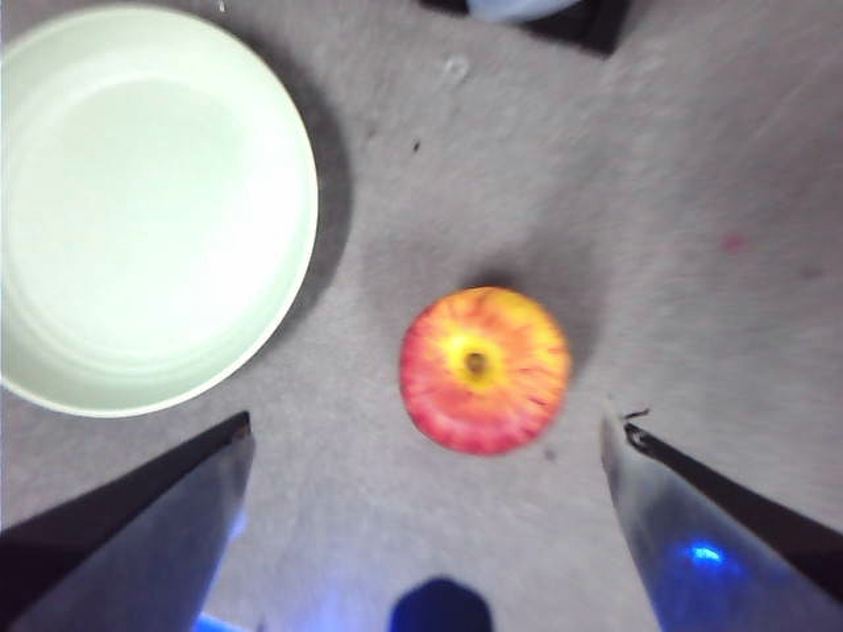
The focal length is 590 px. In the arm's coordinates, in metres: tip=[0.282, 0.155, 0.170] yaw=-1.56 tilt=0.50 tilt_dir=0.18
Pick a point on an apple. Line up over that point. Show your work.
Apple: at (484, 354)
Going straight down, the gripper lands at: (452, 411)
Gap right in the image ≈ 0.012 m
Gap up in the image ≈ 0.022 m
Image right, in the arm's axes = (cos(yaw), sin(yaw)) = (cos(-1.56), sin(-1.56)) = (0.011, -1.000)
Image up, in the arm's axes = (-sin(yaw), cos(yaw)) = (1.000, 0.011)
Move = gap right × image right + gap up × image up = 0.012 × (0.011, -1.000) + 0.022 × (1.000, 0.011) = (0.022, -0.012) m
New position = tip + move = (0.282, 0.155) + (0.022, -0.012) = (0.304, 0.143) m
Length of the move = √(0.022² + (-0.012)²) = 0.025 m
Lined up before moving (within 0.02 m)? 0.025 ≥ 0.02, so no
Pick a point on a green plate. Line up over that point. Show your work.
Green plate: at (160, 171)
Going straight down, the gripper lands at: (452, 411)
Gap right in the image ≈ -0.156 m
Gap up in the image ≈ 0.119 m
Image right, in the arm's axes = (cos(yaw), sin(yaw)) = (cos(-1.56), sin(-1.56)) = (0.011, -1.000)
Image up, in the arm's axes = (-sin(yaw), cos(yaw)) = (1.000, 0.011)
Move = gap right × image right + gap up × image up = -0.156 × (0.011, -1.000) + 0.119 × (1.000, 0.011) = (0.117, 0.157) m
New position = tip + move = (0.282, 0.155) + (0.117, 0.157) = (0.399, 0.312) m
Length of the move = √(0.117² + 0.157²) = 0.196 m
Lined up before moving (within 0.02 m)? 0.196 ≥ 0.02, so no
